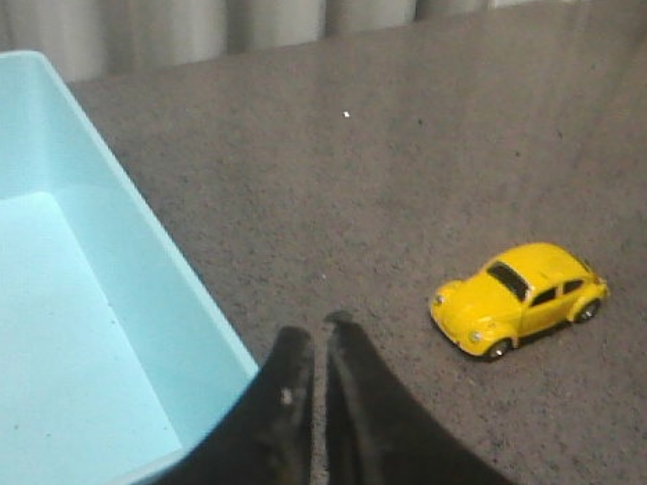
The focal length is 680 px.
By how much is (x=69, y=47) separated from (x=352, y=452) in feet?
1.99

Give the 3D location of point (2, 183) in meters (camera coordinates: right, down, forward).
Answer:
(-0.206, -0.038, 0.439)

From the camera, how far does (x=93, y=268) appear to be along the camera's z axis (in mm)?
395

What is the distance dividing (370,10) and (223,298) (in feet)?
1.53

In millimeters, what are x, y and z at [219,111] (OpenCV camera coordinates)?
(-88, -111, 573)

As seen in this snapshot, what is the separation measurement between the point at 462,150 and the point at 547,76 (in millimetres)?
194

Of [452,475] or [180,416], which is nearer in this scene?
[452,475]

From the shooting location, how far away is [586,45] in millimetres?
764

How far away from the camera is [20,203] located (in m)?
0.45

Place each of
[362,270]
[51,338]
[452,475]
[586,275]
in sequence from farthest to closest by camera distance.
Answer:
1. [362,270]
2. [586,275]
3. [51,338]
4. [452,475]

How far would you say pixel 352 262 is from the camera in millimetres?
433

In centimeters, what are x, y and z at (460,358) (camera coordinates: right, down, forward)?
(7.5, 6.3, 38.0)

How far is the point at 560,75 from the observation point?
690mm

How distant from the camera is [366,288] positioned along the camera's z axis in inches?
16.36

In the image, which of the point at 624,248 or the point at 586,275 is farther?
the point at 624,248

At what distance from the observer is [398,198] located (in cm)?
49.3

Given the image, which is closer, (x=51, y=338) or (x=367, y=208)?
(x=51, y=338)

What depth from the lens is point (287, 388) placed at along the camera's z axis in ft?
0.29

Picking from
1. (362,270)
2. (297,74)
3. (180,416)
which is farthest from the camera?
(297,74)

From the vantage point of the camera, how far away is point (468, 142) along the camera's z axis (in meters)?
0.57

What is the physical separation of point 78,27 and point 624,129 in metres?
0.49

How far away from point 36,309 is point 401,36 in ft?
1.68

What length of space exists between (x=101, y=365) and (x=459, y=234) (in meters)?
0.24
